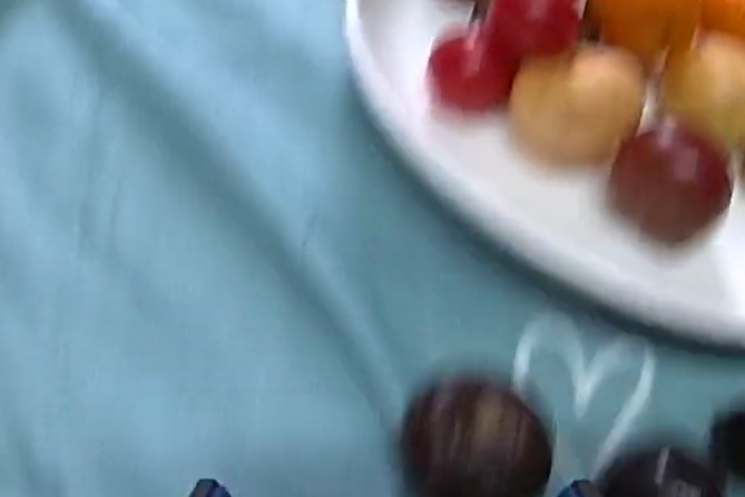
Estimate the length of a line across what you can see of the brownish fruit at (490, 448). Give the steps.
Real size ~ 4.0 cm
Opposite edges: (400, 448), (552, 448)
Apparent size = 552 - 400 = 152 px
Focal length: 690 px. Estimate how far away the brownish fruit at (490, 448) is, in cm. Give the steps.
Depth = focal length * real size / apparent size = 690 * 4.0 / 152 = 18.2 cm
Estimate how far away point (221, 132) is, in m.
0.22
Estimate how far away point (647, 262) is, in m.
0.21
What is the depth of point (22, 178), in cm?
21.6
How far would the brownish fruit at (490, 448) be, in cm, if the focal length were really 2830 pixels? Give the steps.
Depth = focal length * real size / apparent size = 2830 * 4.0 / 152 = 74.5 cm
